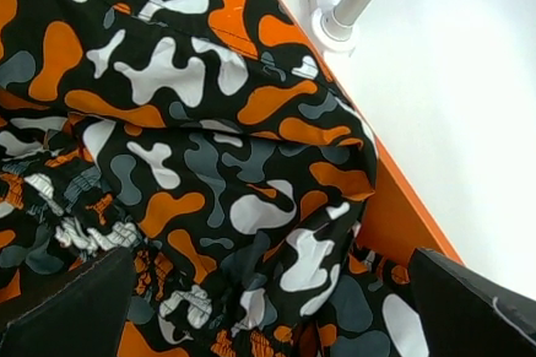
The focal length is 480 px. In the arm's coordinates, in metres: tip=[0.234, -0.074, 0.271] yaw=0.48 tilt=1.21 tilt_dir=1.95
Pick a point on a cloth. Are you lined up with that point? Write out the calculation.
Cloth: pixel (135, 101)
Where the gripper would land, going straight down: (200, 313)
Gap right in the image ~ -0.055 m
Gap up in the image ~ 0.107 m
Image right, in the arm's axes = (cos(yaw), sin(yaw)) = (cos(0.48), sin(0.48)) = (0.887, 0.462)
Image up, in the arm's axes = (-sin(yaw), cos(yaw)) = (-0.462, 0.887)
Move = gap right * image right + gap up * image up = -0.055 * (0.887, 0.462) + 0.107 * (-0.462, 0.887) = (-0.098, 0.069) m
Goal = tip + move = (0.234, -0.074) + (-0.098, 0.069) = (0.136, -0.005) m
Length of the move = sqrt((-0.098)**2 + 0.069**2) = 0.120 m
Lined up (within 0.02 m)? 0.120 >= 0.02, so no
